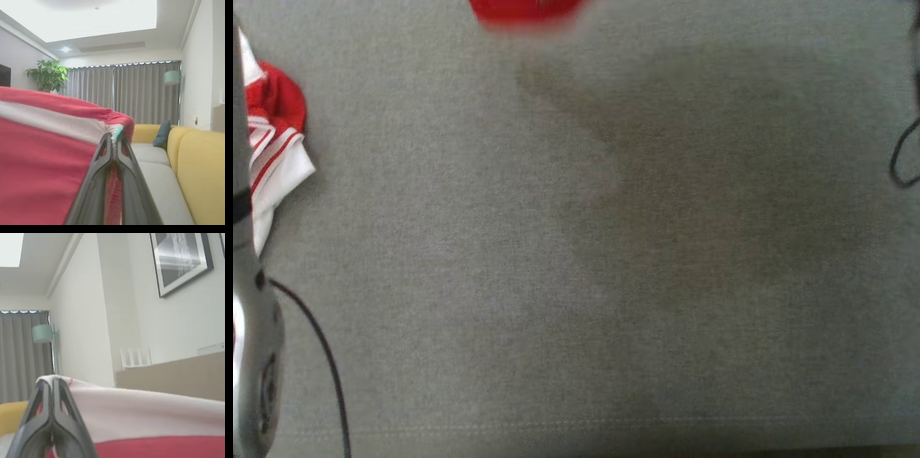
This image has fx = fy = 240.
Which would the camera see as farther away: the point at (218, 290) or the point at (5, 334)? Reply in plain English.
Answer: The point at (5, 334) is further away.
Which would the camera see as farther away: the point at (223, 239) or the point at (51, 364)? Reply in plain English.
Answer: The point at (51, 364) is further away.
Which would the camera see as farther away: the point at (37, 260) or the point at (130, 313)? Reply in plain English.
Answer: The point at (37, 260) is further away.
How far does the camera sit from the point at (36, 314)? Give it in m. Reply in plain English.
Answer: The point at (36, 314) sits about 3.79 m away.
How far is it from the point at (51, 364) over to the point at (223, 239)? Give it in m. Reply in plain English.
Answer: approx 2.88 m
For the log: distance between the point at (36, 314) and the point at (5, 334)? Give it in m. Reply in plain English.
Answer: Best guess: 0.61 m.
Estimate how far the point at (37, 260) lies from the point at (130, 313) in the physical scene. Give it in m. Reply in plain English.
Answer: The distance is about 1.56 m.
